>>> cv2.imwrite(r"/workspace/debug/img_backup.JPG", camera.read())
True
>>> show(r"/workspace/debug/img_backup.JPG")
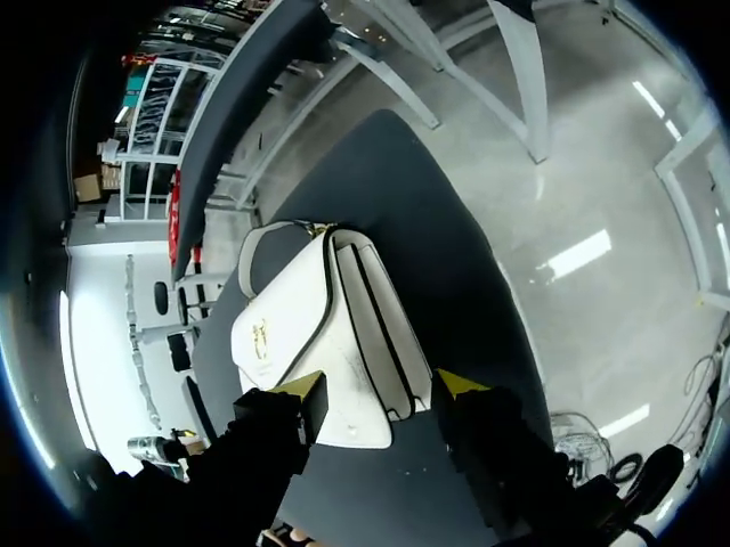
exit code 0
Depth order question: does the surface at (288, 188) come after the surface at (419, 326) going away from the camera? Yes
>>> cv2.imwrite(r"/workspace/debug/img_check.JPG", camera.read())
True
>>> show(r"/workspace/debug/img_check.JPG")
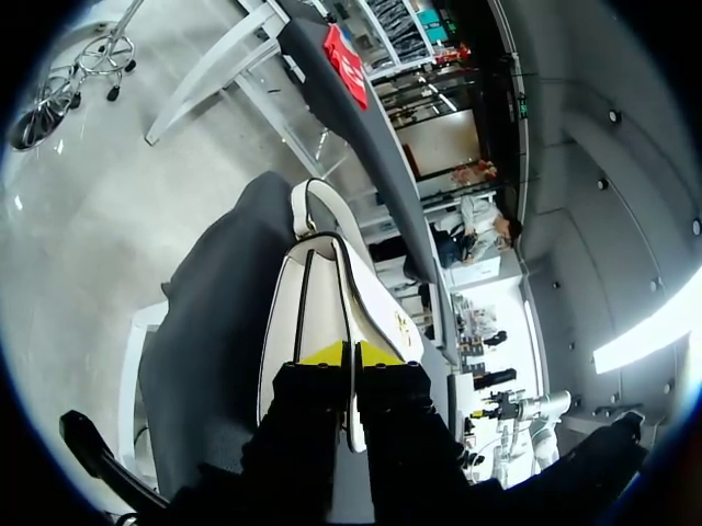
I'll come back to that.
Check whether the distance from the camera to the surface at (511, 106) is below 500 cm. Yes
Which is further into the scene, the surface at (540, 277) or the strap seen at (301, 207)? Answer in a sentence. From the camera's viewpoint, the farther of the surface at (540, 277) and the strap seen at (301, 207) is the surface at (540, 277).
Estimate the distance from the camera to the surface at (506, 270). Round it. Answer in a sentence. From the lens, the surface at (506, 270) is about 481 cm away.
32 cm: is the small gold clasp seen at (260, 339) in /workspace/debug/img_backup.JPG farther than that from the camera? No
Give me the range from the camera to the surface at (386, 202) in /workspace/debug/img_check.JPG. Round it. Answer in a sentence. From where the picture was taken, the surface at (386, 202) in /workspace/debug/img_check.JPG is about 87 cm away.
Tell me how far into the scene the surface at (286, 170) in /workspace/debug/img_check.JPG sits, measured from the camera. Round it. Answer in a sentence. The depth at the surface at (286, 170) in /workspace/debug/img_check.JPG is 153 cm.
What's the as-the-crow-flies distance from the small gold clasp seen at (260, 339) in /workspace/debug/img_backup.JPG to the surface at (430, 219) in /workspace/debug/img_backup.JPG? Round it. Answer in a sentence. The distance from the small gold clasp seen at (260, 339) in /workspace/debug/img_backup.JPG to the surface at (430, 219) in /workspace/debug/img_backup.JPG is 15 cm.
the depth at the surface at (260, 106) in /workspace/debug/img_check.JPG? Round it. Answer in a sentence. The camera sees the surface at (260, 106) in /workspace/debug/img_check.JPG at a depth of 111 cm.
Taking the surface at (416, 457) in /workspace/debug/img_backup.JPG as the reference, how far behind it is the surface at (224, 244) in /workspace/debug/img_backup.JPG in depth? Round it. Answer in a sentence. The distance from the camera to the surface at (224, 244) in /workspace/debug/img_backup.JPG exceeds that to the surface at (416, 457) in /workspace/debug/img_backup.JPG by 211 cm.
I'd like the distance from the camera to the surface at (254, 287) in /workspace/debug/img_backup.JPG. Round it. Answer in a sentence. The surface at (254, 287) in /workspace/debug/img_backup.JPG appears at a camera distance of 30 cm.
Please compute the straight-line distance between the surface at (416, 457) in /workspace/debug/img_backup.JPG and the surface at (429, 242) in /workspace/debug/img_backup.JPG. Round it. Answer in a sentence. The 3D distance between the surface at (416, 457) in /workspace/debug/img_backup.JPG and the surface at (429, 242) in /workspace/debug/img_backup.JPG comes to 18 cm.
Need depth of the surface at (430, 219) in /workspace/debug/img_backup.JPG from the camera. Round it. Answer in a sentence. The depth at the surface at (430, 219) in /workspace/debug/img_backup.JPG is 15 cm.
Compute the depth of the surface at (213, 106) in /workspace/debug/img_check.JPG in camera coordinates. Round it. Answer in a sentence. The depth of the surface at (213, 106) in /workspace/debug/img_check.JPG is 95 cm.
